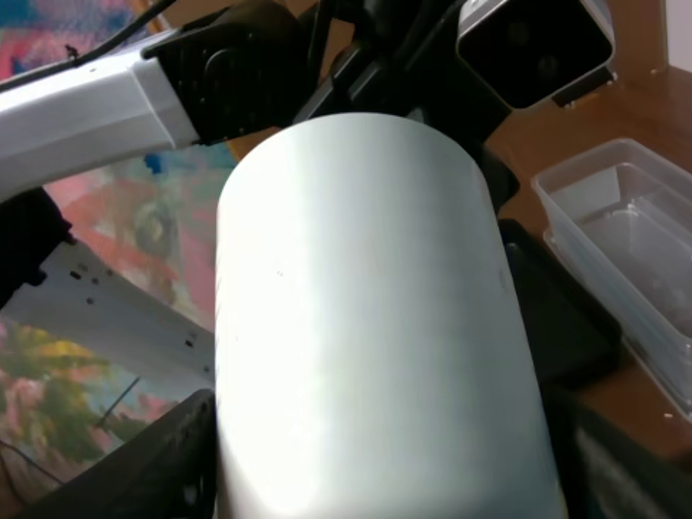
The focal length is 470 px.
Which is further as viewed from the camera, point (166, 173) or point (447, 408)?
point (166, 173)

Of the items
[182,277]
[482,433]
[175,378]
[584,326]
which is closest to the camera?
[482,433]

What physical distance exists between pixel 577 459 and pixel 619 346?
1.433 ft

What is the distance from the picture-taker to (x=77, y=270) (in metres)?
0.368

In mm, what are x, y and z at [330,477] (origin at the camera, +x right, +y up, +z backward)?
(-2, -31, -66)

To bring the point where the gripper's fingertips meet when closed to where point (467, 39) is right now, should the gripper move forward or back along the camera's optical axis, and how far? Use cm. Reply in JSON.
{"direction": "forward", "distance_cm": 7.1}

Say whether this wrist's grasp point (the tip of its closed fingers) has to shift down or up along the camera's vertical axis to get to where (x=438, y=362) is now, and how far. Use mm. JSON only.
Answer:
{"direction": "up", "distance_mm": 18}

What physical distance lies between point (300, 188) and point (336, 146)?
0.012 metres

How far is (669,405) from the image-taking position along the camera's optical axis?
0.407 metres

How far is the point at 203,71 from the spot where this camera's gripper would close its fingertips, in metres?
0.209

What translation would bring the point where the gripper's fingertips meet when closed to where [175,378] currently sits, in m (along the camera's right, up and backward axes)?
(-0.151, -0.068, -0.314)

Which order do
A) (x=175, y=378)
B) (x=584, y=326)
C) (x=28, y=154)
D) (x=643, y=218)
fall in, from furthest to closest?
(x=643, y=218)
(x=584, y=326)
(x=175, y=378)
(x=28, y=154)

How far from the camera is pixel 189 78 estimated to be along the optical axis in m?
0.243

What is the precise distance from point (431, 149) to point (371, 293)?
0.124 ft

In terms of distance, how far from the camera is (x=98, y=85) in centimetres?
25.1

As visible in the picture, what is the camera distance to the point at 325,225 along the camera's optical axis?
0.287 ft

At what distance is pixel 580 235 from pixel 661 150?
0.313m

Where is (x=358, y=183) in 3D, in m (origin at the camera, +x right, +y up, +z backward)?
(0.003, 0.015, -0.091)

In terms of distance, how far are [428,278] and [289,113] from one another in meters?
0.189

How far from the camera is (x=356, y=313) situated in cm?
7.8

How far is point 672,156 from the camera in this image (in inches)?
25.36

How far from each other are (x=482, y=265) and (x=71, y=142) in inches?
10.57

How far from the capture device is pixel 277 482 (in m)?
0.070

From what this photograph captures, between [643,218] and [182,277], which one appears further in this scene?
[182,277]

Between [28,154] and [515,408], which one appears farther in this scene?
[28,154]

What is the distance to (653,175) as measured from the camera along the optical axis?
530 mm

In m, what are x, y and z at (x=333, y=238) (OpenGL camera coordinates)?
(-0.002, 0.004, -0.086)
